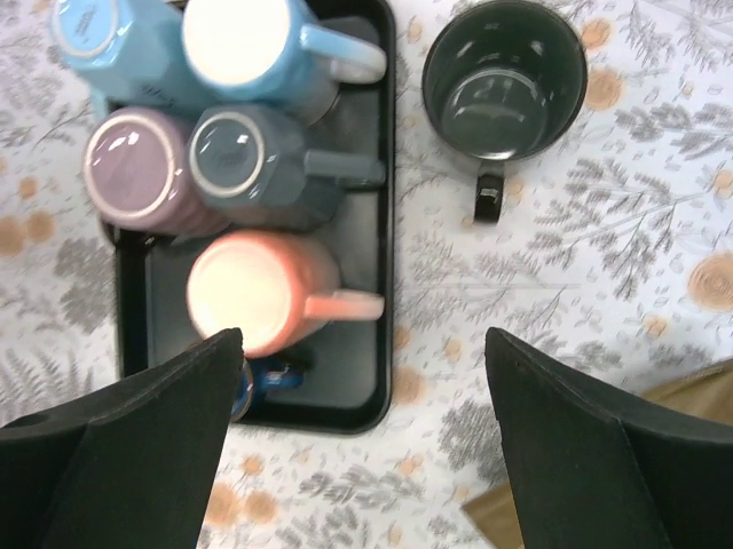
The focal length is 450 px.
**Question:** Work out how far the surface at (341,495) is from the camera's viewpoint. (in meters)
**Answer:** 0.378 m.

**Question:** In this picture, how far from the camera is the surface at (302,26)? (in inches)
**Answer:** 10.8 in.

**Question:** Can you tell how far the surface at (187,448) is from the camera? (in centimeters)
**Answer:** 10.4 cm.

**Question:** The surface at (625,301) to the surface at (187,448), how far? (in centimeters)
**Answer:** 31.8 cm.

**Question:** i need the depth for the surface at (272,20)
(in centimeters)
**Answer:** 27.1 cm.

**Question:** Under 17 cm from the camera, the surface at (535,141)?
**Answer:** No.

